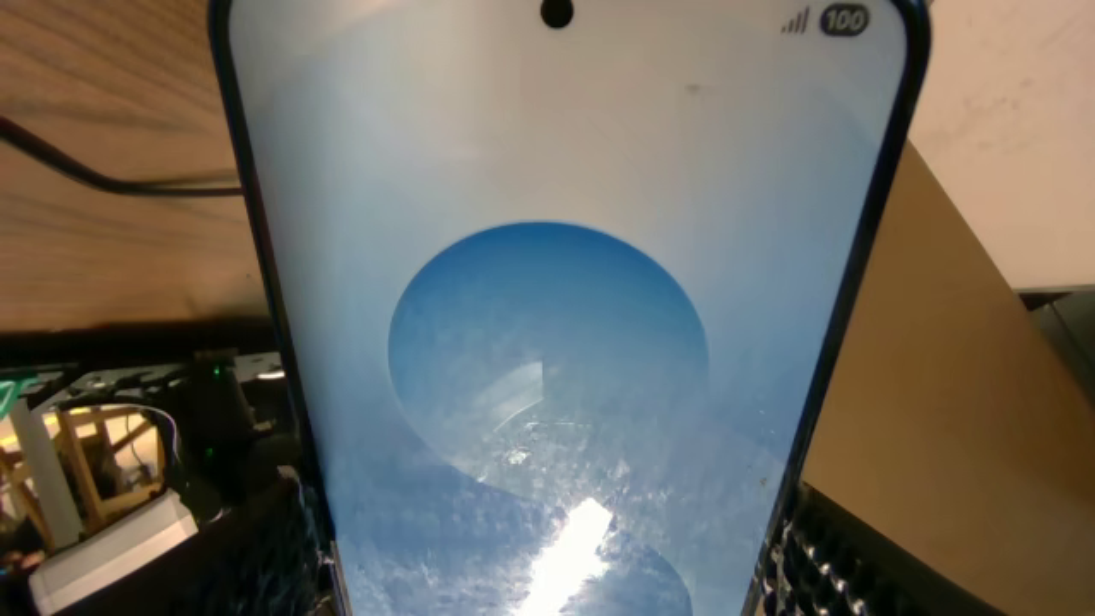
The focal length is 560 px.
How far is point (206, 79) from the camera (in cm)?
22.3
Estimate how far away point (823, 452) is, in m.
0.82
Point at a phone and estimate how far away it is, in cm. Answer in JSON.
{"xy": [568, 182], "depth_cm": 6.6}
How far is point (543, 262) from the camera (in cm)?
7.1
